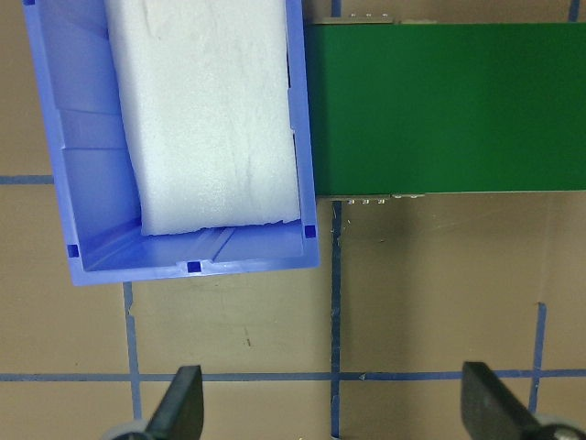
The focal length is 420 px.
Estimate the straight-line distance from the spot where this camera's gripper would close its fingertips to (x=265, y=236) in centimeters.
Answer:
24.9

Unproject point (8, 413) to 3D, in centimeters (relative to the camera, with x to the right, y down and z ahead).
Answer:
(-35.0, 23.4, 51.4)

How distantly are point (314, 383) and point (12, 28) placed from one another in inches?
19.93

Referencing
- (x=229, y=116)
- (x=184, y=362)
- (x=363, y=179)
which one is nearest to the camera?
(x=363, y=179)

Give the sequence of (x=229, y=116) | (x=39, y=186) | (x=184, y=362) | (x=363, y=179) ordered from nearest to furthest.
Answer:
(x=363, y=179)
(x=229, y=116)
(x=39, y=186)
(x=184, y=362)

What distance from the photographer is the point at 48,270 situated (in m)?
0.48

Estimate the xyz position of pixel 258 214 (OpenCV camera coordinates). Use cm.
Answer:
(-3.8, -0.7, 43.3)

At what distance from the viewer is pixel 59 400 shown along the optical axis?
510 millimetres

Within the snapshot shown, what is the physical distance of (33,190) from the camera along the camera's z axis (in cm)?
46.4

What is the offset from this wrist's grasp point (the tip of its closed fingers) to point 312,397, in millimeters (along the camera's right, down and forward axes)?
(8, 153, 348)

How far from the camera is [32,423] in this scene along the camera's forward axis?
0.52m

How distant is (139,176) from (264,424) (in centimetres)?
32.7

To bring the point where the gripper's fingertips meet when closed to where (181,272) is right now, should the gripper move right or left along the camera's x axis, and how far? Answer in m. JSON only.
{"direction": "left", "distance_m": 0.102}

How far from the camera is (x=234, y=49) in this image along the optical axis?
0.41 metres

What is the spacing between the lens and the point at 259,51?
405mm

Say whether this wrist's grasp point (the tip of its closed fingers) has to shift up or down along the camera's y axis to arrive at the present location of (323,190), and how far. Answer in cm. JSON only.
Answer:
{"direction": "up", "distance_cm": 8.6}

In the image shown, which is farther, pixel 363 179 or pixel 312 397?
pixel 312 397

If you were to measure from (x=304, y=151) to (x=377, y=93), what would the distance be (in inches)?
4.21

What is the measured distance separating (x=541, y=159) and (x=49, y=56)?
418 mm

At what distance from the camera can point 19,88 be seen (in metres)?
0.44

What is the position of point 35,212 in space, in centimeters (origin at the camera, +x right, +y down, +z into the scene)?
(-28.7, -1.0, 46.8)

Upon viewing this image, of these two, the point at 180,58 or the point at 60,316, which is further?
the point at 60,316

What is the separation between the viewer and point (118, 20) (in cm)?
40.2

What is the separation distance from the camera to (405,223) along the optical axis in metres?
0.47

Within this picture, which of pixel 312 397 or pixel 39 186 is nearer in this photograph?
pixel 39 186

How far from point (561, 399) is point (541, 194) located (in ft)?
0.83

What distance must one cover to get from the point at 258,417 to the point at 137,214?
0.28 meters
